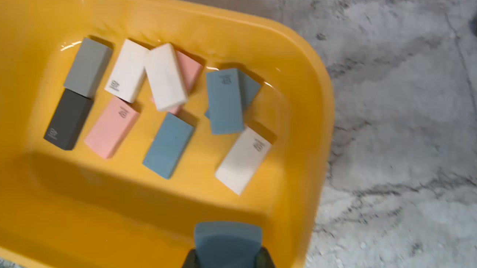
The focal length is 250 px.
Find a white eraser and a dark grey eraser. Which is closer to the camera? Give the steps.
White eraser: at (243, 160), depth: about 18.9 cm
Dark grey eraser: at (93, 54), depth: about 21.3 cm
Compare the depths: 18.9 < 21.3
Closer: white eraser
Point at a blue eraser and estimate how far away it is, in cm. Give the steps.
Pixel: (174, 134)
Edge pixels: (155, 172), (181, 120)
Apparent size = sqrt((181 - 155)^2 + (172 - 120)^2) = 58 px
Real size: about 4.4 cm
Depth = focal length * real size / apparent size = 250 * 4.4 / 58 = 19.0 cm
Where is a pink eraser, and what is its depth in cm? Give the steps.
Pixel: (118, 118)
Edge pixels: (95, 151), (127, 104)
Apparent size = sqrt((127 - 95)^2 + (151 - 104)^2) = 57 px
Real size: about 4.5 cm
Depth = focal length * real size / apparent size = 250 * 4.5 / 57 = 19.7 cm
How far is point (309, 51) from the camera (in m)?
0.137
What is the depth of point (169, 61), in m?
0.190
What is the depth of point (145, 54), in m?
0.195
